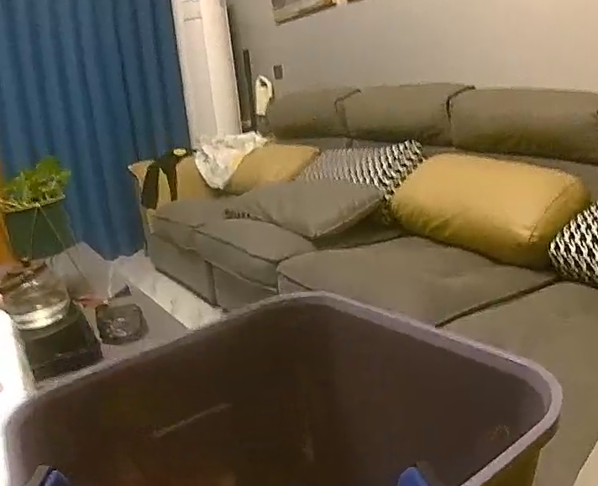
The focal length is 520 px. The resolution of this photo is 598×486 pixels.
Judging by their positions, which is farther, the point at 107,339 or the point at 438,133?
the point at 438,133

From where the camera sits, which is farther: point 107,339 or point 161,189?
point 161,189

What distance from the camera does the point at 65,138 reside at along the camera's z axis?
301.5 centimetres

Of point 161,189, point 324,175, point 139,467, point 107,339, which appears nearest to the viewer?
point 139,467

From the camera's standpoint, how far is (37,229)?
4.031 feet

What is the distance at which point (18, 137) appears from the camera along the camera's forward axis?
2845 mm

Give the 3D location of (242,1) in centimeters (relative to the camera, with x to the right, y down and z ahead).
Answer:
(-32.7, -165.9, 325.3)

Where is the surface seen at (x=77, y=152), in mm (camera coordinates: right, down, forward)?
(-1372, -621, 3070)

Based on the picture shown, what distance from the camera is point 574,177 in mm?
1369

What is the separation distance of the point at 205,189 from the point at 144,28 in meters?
1.35

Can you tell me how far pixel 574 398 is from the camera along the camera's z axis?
716 mm

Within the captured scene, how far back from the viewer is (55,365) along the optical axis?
2.971 feet

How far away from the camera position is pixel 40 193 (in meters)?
1.34

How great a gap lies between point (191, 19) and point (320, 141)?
129.0 cm

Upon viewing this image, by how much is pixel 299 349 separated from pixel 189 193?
247.9 centimetres

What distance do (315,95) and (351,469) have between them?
250.6cm

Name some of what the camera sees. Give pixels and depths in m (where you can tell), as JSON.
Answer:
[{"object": "dark purple trash bin", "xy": [528, 383], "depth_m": 0.212}, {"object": "glass teapot", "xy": [37, 299]}, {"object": "grey sofa", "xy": [402, 274], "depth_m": 1.346}]

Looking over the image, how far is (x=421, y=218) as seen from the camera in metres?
1.67
